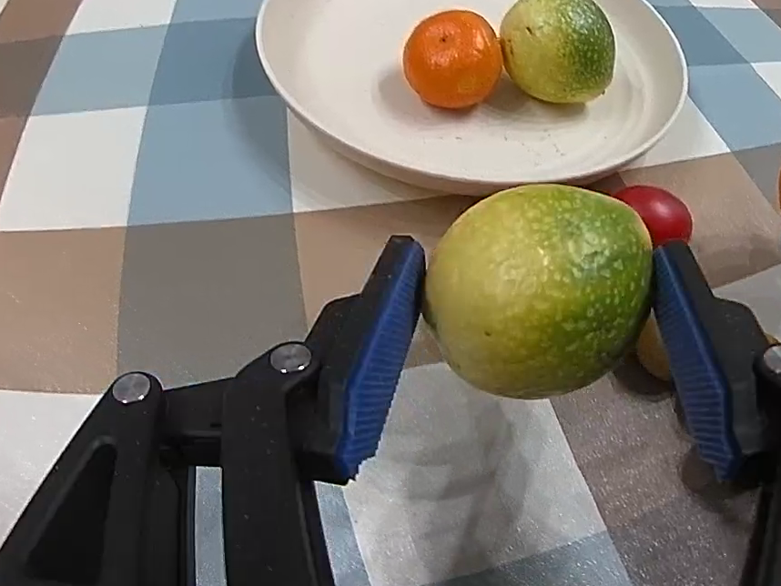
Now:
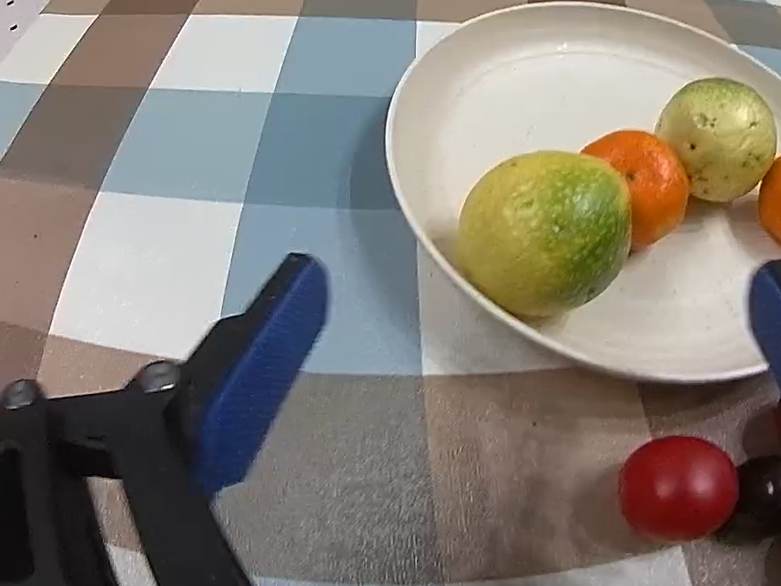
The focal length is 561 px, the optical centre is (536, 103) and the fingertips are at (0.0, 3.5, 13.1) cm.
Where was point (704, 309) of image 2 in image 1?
[532, 152]
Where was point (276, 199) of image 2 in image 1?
[173, 100]
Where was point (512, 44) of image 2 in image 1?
out of view
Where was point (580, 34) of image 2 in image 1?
out of view
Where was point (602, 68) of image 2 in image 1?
out of view
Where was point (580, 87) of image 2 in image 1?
out of view
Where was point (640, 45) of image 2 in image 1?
out of view
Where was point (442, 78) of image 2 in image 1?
out of view
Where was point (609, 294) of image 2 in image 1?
[447, 138]
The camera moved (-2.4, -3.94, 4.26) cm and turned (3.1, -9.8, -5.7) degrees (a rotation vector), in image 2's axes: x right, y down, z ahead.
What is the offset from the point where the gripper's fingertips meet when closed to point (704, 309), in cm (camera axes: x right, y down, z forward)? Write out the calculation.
Same point in image 1: (532, 152)
Lens distortion: too large to triangulate
Depth by eye ≈ 18.2 cm
Right of the camera ≈ 5.9 cm
Down from the camera ≈ 7.3 cm
From the fingertips = (right, down, depth) - fingertips = (5.9, 7.3, 18.2) - (0.0, 3.5, 13.1) = (5.9, 3.8, 5.1) cm
Between the fingers? no
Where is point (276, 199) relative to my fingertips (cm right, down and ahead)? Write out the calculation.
Same point in image 1: (173, 100)
Lens distortion: too large to triangulate
Depth by eye ≈ 18.9 cm
Right of the camera ≈ -9.6 cm
Down from the camera ≈ 3.5 cm
From the fingertips = (right, down, depth) - fingertips = (-9.6, 3.5, 18.9) - (0.0, 3.5, 13.1) = (-9.6, 0.0, 5.8) cm
Between the fingers? no
